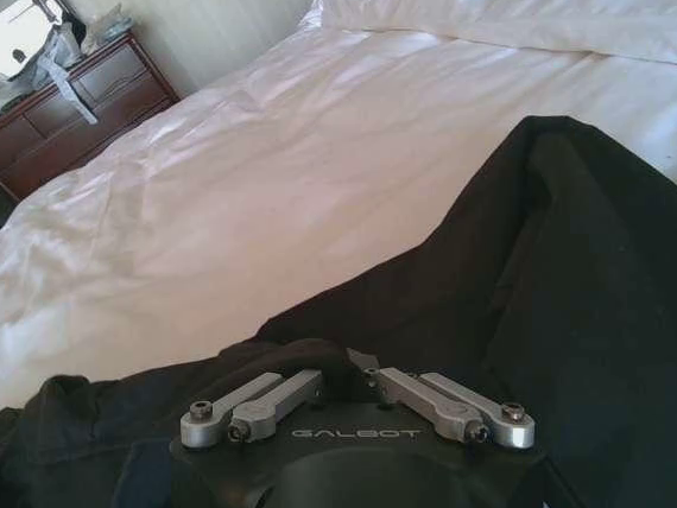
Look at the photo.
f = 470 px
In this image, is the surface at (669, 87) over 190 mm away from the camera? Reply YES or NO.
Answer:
YES
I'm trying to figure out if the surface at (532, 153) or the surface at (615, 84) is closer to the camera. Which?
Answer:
the surface at (532, 153)
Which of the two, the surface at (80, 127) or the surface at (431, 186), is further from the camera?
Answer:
the surface at (80, 127)
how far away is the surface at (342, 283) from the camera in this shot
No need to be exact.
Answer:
381 mm
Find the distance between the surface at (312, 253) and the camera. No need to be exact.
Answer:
436 mm
